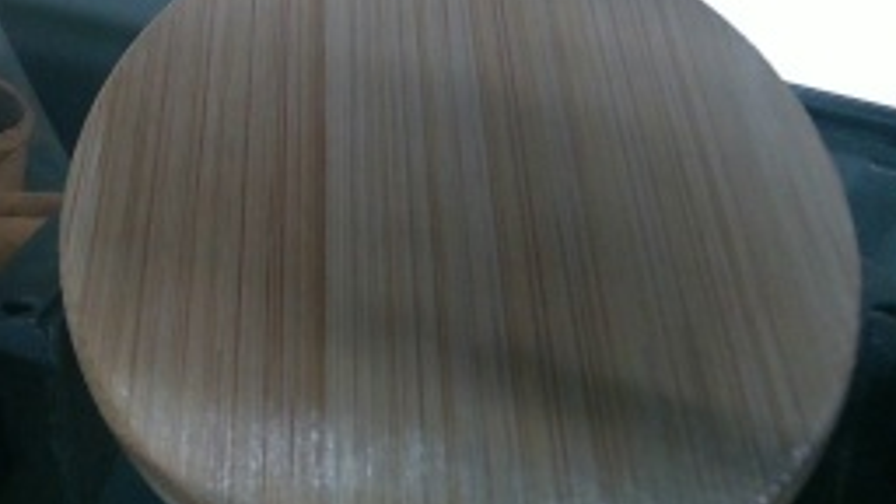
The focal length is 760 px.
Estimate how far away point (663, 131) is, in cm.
6.3
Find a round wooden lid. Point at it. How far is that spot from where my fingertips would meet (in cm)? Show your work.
Where the fingertips would meet: at (401, 211), depth: about 11.2 cm
Round wooden lid: at (460, 257), depth: about 5.8 cm
Ahead = object depth - fingertip depth = 5.8 - 11.2 = -5.4 cm
Right of the fingertips: about 0.0 cm
Down from the fingertips: about 0.0 cm
Total distance = sqrt(ahead^2 + right^2 + down^2) = sqrt((-5.4)^2 + 0.0^2 + 0.0^2) = 5.4 cm
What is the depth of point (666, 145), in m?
0.06
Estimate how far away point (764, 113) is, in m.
0.06
